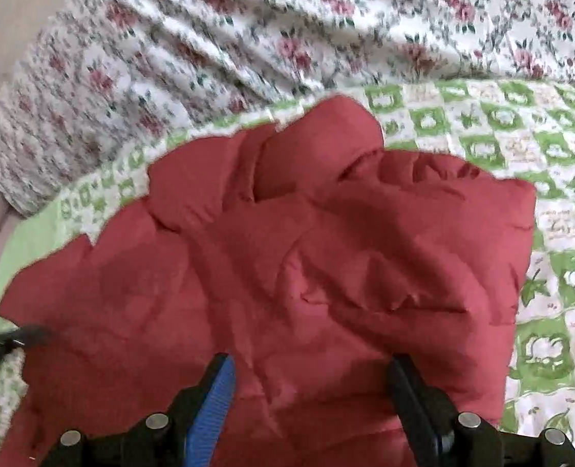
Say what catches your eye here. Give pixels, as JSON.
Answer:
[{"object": "rumpled floral cover", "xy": [301, 2]}]

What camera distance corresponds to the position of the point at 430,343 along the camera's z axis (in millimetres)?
111

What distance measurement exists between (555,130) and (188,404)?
0.370 m

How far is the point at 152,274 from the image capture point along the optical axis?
20.9 cm

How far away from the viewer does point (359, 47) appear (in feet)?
1.062

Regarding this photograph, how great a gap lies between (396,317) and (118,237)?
0.316 metres

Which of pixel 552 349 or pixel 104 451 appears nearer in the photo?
pixel 104 451

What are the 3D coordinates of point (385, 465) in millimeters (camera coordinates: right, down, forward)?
(38, 90, 94)

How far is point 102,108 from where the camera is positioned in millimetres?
399

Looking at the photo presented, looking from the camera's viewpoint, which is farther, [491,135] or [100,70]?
[100,70]

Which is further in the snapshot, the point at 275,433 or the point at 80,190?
the point at 80,190

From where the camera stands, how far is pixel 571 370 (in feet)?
0.352

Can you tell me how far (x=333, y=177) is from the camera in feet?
0.807

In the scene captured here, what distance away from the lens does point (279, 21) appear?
321 millimetres

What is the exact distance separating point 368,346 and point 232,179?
221 mm

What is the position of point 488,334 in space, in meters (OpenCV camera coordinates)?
(0.082, 0.039, 0.104)

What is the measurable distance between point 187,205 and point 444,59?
33.4 cm

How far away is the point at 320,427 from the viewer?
11.6 centimetres
